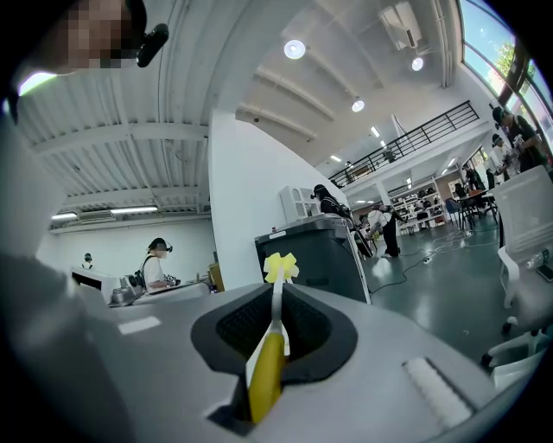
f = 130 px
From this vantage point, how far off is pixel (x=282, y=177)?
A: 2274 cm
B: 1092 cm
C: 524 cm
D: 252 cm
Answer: D: 252 cm
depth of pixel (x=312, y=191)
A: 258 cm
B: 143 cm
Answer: A: 258 cm
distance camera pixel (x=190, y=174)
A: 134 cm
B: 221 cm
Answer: B: 221 cm
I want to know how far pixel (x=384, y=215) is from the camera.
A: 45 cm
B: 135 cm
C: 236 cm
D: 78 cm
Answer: C: 236 cm
